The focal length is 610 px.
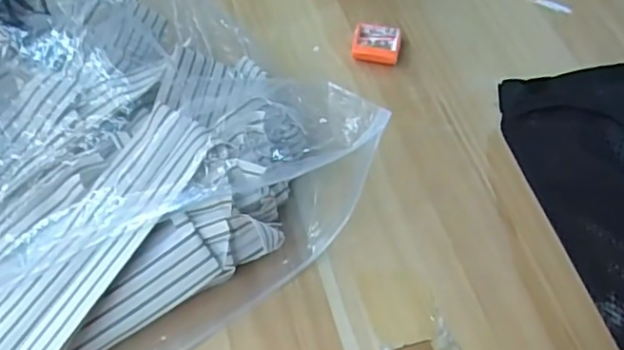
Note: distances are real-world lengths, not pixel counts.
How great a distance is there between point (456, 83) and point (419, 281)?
0.161 m

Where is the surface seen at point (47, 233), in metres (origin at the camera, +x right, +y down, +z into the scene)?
(-0.141, 0.031, 0.327)

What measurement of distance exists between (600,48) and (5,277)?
0.430 metres

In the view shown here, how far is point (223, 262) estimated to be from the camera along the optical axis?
1.074ft

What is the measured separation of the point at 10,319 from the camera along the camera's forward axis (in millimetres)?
308

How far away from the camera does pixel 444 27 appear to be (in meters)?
0.474

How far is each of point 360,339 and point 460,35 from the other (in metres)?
0.252

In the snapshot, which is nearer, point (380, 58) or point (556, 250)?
point (556, 250)

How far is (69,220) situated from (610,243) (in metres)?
0.289

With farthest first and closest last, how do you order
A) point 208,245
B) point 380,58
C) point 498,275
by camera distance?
point 380,58 > point 498,275 > point 208,245

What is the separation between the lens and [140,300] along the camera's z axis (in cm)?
31.3

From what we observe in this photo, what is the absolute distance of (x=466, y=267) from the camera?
360 millimetres

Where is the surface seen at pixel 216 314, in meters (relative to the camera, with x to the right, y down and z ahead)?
(-0.053, 0.078, 0.343)

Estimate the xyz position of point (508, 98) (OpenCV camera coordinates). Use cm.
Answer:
(13.6, -5.3, 42.3)

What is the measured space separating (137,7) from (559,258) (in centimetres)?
31.8

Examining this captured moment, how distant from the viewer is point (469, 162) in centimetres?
40.2

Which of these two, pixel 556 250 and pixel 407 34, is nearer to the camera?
pixel 556 250

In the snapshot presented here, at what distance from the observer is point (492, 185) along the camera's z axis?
0.391m

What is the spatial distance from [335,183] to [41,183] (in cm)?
16.5

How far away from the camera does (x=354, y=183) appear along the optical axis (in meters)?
0.348

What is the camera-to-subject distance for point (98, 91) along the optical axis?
36.7cm

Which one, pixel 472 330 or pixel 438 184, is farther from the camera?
pixel 438 184

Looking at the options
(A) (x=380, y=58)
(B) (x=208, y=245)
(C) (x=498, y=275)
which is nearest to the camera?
(B) (x=208, y=245)
